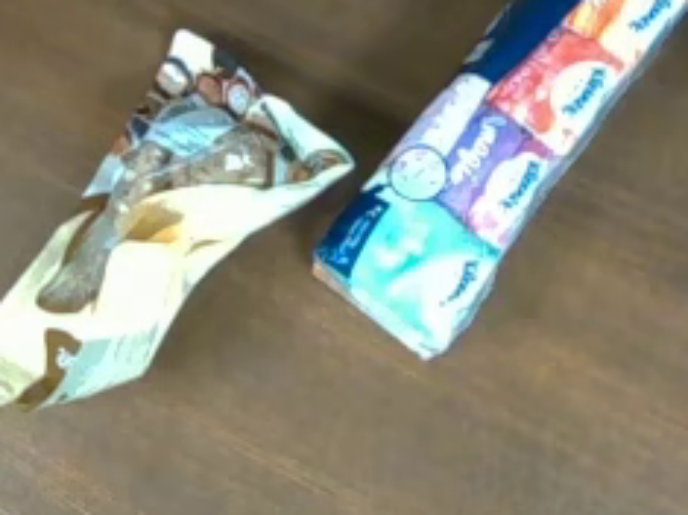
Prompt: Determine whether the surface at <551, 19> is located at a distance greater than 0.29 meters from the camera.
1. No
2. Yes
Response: 2

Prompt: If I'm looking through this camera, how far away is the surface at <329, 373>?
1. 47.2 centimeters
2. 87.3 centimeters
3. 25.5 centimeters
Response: 1

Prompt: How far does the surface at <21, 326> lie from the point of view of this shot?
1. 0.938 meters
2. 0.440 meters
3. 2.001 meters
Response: 2

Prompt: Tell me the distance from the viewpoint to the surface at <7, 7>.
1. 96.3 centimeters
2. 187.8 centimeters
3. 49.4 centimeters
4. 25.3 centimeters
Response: 3

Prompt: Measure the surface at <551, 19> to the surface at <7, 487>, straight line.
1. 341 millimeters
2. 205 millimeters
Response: 1

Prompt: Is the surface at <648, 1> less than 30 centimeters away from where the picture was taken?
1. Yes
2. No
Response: 2

